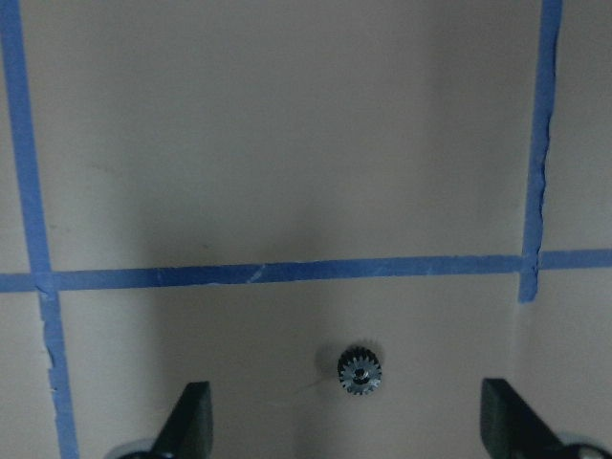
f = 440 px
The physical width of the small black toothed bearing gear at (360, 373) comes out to 22 mm.
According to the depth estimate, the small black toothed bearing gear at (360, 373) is 230 mm from the camera.
